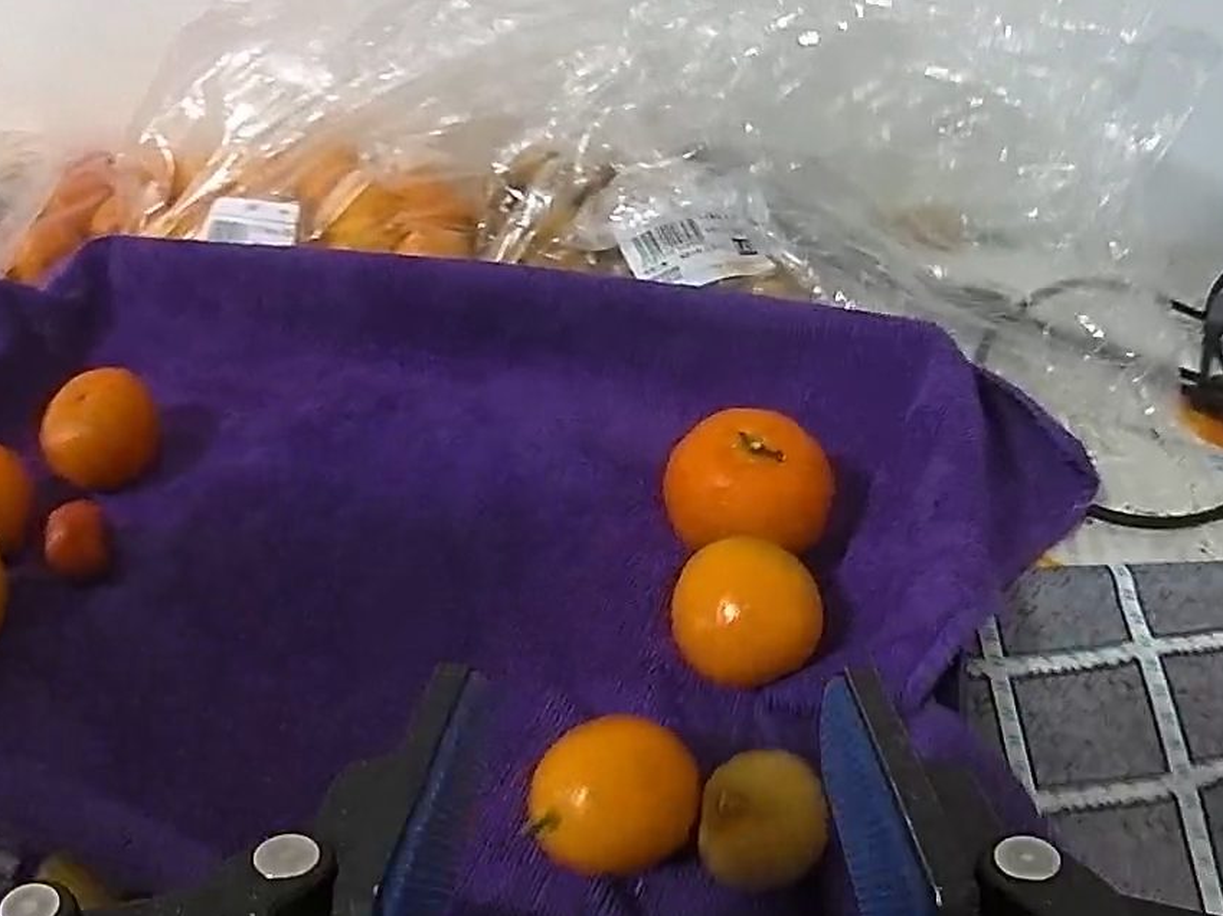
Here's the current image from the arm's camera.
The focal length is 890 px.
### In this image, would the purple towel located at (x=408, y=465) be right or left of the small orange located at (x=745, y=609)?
left

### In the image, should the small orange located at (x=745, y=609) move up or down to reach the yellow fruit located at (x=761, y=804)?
down

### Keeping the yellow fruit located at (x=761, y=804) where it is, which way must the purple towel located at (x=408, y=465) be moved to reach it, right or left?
right

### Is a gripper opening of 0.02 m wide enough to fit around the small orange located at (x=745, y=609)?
No.

